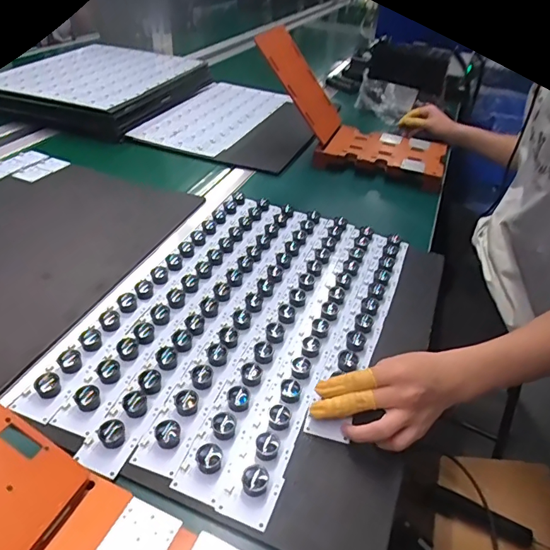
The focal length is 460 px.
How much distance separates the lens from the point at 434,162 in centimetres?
89.9

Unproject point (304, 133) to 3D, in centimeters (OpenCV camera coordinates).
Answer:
(6.8, -32.8, 106.7)

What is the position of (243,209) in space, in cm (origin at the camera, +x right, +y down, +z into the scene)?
(-5.1, -10.6, 74.9)

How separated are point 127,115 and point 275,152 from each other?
38.9 centimetres

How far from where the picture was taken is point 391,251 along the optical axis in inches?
26.18

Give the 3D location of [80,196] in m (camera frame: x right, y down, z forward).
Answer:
(-0.331, -0.134, 0.785)

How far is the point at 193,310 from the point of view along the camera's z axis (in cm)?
56.1

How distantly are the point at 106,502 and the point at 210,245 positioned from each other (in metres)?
0.384

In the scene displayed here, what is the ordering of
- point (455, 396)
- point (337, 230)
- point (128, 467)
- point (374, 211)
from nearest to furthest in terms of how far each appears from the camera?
point (128, 467), point (455, 396), point (337, 230), point (374, 211)

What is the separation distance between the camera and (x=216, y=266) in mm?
629

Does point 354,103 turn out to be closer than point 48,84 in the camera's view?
No

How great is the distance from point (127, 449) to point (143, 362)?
0.328 feet

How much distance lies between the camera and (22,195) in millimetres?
755

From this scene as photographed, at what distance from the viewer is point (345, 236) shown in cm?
70.9

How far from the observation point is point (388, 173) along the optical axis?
0.885 meters

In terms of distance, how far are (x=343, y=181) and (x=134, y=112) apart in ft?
1.492

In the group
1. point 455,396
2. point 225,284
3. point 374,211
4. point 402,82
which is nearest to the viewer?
point 455,396

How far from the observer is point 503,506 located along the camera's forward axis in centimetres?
90.9

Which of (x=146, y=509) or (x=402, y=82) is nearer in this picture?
(x=146, y=509)

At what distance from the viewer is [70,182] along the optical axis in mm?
793

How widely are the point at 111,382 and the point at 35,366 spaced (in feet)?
0.293

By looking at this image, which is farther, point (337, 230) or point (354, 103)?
point (354, 103)

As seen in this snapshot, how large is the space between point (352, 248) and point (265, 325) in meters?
0.205
